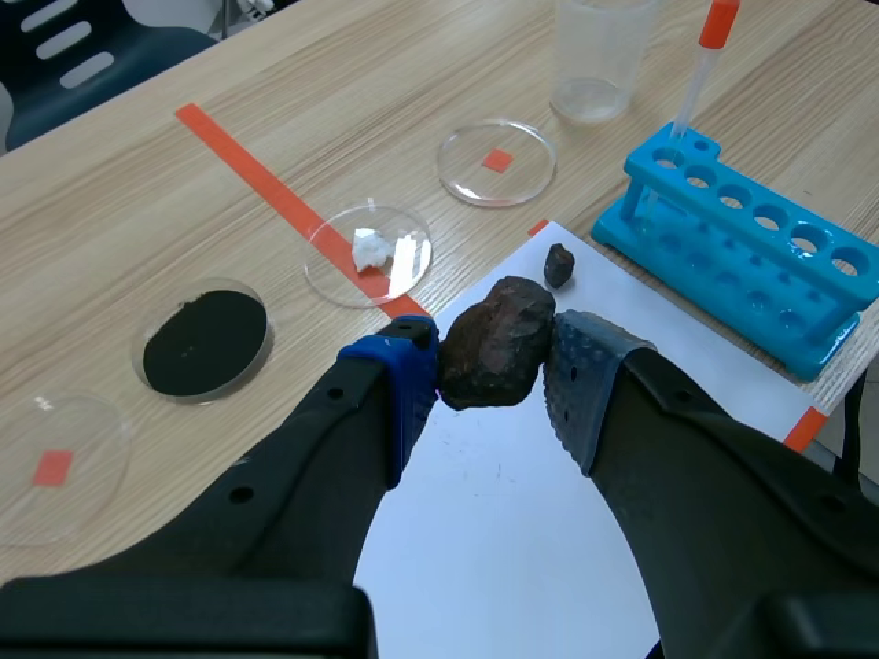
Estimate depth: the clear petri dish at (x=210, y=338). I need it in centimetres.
approximately 35.0 centimeters
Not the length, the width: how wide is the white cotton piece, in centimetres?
approximately 2.7 centimeters
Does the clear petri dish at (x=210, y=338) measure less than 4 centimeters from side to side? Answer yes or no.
no
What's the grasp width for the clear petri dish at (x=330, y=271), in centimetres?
approximately 9.1 centimeters
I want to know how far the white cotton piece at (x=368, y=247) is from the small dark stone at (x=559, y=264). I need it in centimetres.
approximately 12.7 centimeters
